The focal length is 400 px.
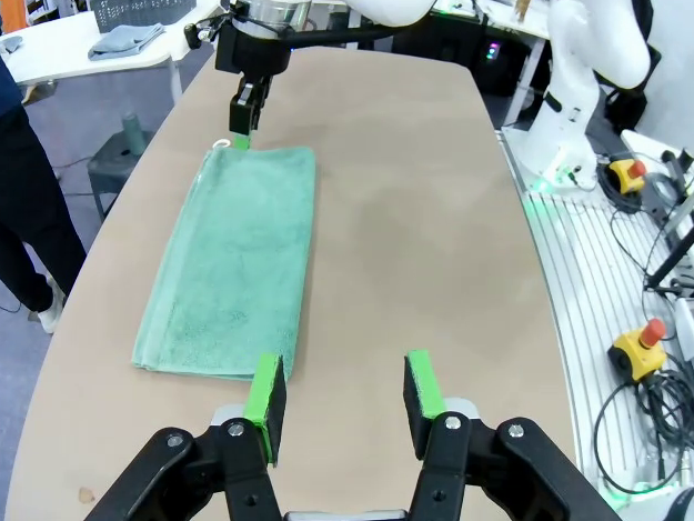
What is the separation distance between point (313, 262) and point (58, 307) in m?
1.255

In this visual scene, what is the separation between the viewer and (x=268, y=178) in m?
0.556

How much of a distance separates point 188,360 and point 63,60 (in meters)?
1.032

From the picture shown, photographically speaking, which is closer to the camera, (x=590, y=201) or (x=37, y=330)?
(x=590, y=201)

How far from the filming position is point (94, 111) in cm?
217.3

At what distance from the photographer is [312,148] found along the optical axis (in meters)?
0.611

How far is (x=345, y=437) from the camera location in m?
0.355

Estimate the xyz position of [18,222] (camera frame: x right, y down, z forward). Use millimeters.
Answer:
(-807, -97, 752)

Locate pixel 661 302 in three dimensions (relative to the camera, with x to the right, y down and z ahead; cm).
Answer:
(66.6, 8.6, 66.6)

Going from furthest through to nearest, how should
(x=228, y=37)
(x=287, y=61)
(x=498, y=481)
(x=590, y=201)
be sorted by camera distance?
(x=590, y=201), (x=287, y=61), (x=228, y=37), (x=498, y=481)

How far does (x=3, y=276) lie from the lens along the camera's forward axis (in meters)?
0.918

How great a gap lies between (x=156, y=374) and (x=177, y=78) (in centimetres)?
110.5

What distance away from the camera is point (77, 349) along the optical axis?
1.227ft

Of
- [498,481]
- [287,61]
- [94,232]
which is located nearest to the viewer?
[498,481]

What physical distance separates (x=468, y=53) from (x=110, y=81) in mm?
2463

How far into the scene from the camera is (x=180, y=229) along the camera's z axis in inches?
19.14

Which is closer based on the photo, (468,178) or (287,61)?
(287,61)

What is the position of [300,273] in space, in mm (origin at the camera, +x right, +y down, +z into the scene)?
(-53, 15, 461)

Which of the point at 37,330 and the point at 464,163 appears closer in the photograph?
the point at 464,163

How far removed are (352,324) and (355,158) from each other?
283 millimetres

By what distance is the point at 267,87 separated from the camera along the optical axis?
47.1cm

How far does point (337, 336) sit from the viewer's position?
42.0 cm

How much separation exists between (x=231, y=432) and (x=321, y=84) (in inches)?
29.37
